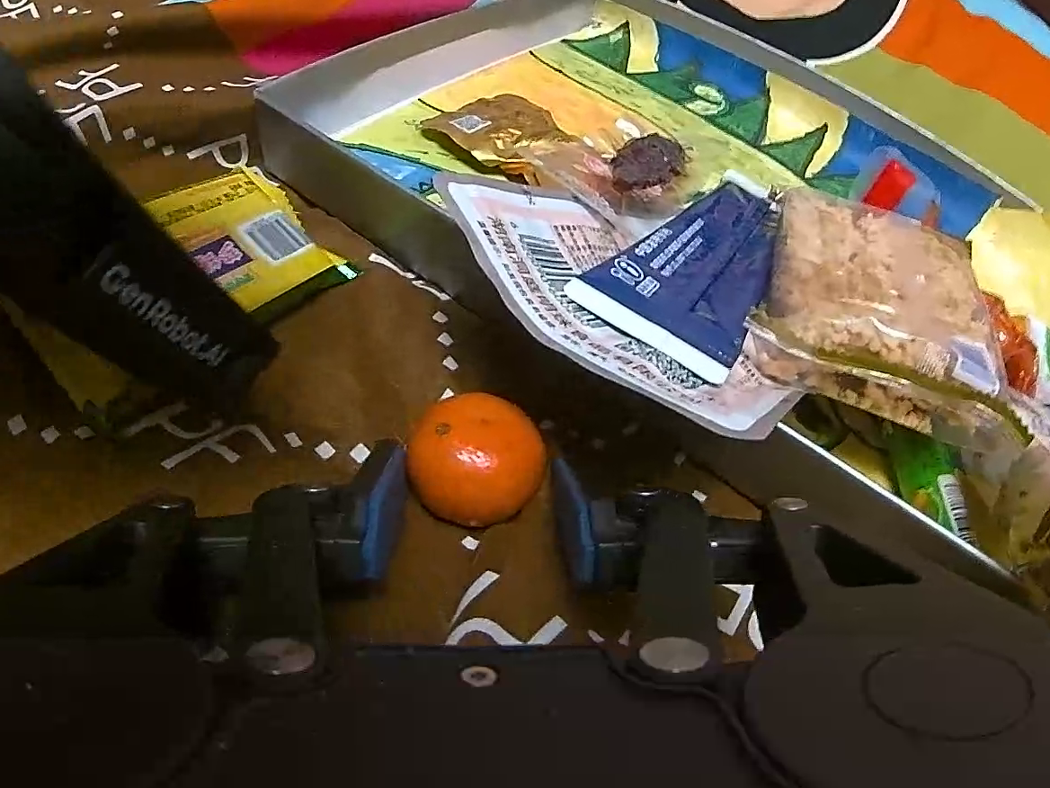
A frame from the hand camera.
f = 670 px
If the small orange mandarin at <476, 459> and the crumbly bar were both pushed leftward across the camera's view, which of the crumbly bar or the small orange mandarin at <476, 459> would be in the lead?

The small orange mandarin.

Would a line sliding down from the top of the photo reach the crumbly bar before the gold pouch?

No.

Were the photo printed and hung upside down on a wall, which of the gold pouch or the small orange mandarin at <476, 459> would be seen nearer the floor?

The gold pouch.

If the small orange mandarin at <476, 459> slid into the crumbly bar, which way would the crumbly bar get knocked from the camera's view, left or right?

Right.

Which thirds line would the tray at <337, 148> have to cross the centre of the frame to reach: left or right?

Right.

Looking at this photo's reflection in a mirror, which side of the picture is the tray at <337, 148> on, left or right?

Right.

